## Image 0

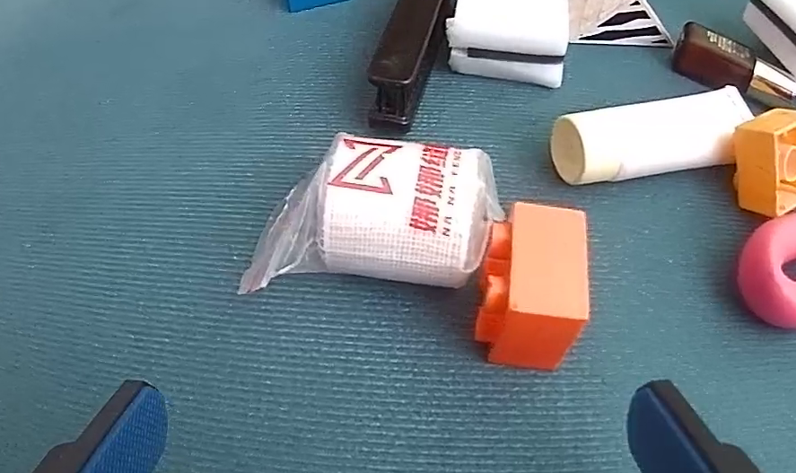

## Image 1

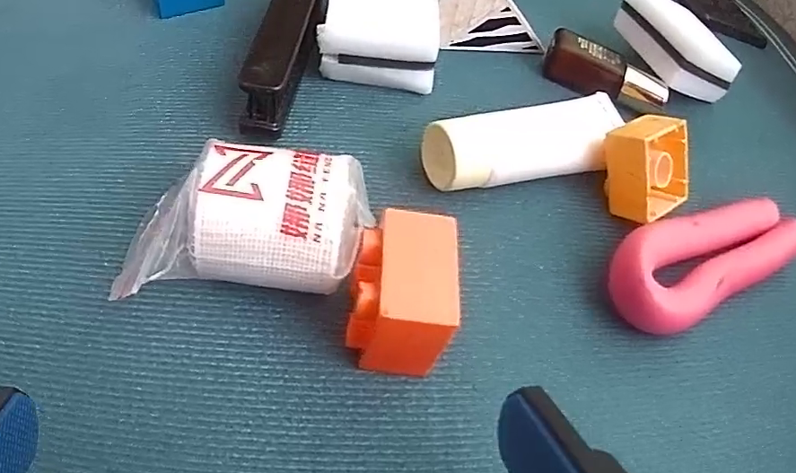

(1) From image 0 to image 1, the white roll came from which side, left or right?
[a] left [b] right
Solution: b
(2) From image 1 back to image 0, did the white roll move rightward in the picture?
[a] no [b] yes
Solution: b
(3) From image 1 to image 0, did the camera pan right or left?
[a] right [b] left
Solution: b
